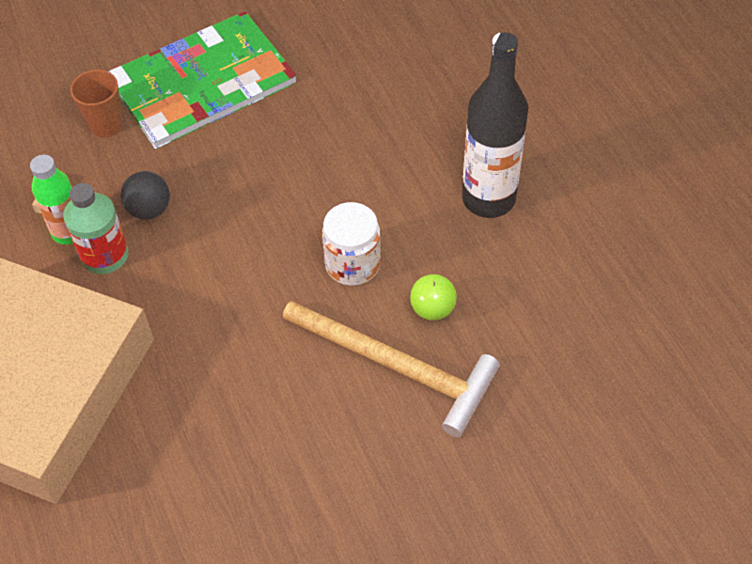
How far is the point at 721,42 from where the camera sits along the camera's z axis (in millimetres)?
1781

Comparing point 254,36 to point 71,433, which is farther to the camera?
point 254,36

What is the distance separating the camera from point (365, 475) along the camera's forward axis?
1400 mm

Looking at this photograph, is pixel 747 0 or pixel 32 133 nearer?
pixel 32 133

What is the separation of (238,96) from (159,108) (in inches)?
4.60

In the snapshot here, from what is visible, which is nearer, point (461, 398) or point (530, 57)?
point (461, 398)

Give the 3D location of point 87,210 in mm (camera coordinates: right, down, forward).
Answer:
(-366, -91, 1476)

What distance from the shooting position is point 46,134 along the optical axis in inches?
67.03

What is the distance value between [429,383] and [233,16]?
2.330 ft

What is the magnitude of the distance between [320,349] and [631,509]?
0.434 metres

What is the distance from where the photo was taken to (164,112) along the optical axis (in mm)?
1703

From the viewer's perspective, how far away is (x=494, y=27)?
180.7 centimetres

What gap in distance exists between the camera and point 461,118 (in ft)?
5.597

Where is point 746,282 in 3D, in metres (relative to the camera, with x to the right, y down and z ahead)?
(0.492, 0.001, 1.542)

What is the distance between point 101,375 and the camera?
139.3 cm

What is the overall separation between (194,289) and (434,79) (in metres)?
0.499

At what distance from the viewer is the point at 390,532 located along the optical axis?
53.54 inches
